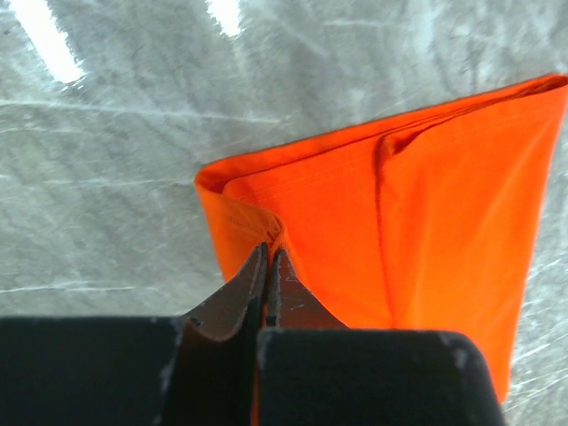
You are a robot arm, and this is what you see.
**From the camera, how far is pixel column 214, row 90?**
roughly 17.4cm

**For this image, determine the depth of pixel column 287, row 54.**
roughly 17.4cm

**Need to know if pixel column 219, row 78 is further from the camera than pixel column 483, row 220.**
no

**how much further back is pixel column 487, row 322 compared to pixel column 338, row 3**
roughly 15.9cm

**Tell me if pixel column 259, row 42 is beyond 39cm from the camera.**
no

